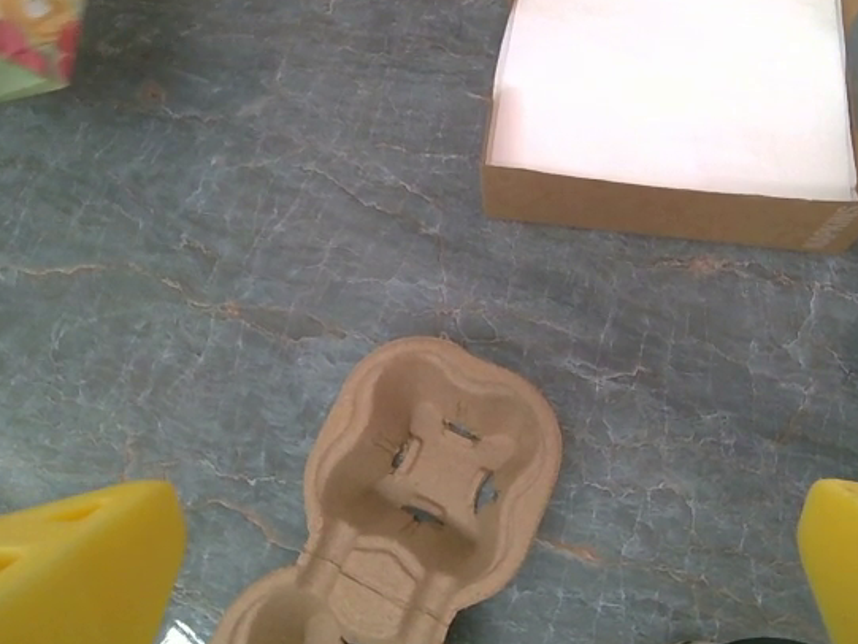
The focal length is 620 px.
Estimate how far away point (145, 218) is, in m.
0.383
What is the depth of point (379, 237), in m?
0.369
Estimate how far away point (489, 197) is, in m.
0.347
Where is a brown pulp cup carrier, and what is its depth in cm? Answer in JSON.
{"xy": [435, 462], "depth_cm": 31.4}
